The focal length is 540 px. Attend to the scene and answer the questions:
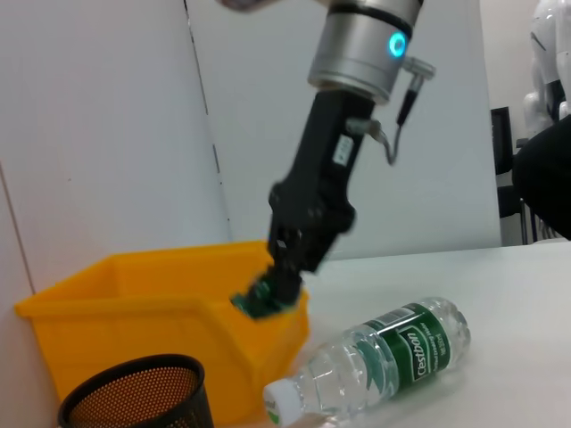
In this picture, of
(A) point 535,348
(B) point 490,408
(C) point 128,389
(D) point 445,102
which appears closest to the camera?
(C) point 128,389

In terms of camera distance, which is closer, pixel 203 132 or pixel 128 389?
pixel 128 389

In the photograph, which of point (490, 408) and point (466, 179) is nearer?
point (490, 408)

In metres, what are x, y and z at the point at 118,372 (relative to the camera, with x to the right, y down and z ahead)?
(-0.100, 0.097, 0.338)

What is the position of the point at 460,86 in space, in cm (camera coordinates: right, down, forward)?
(22.8, -16.5, 69.1)

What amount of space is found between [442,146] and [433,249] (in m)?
0.14

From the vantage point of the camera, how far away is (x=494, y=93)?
2.51m

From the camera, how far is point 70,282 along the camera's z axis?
1.646 feet

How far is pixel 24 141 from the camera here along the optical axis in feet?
1.58

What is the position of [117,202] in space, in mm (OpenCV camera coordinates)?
(-176, -14, 592)

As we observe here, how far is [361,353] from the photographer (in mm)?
407

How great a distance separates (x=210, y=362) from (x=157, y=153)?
13.14 inches

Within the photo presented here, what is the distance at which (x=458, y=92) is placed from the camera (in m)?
0.69

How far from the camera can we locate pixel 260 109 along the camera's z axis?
0.78m

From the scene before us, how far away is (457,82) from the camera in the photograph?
0.69 meters

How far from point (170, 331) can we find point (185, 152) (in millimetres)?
363

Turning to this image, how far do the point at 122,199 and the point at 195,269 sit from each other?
0.440 ft

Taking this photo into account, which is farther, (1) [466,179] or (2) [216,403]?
(1) [466,179]

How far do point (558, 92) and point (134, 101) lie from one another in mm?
1717

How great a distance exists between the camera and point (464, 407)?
39.8cm

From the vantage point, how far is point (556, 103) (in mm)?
1942

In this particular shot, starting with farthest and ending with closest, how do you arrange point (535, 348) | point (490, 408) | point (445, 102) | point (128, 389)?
point (445, 102) → point (535, 348) → point (490, 408) → point (128, 389)

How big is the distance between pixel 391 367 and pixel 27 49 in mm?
417
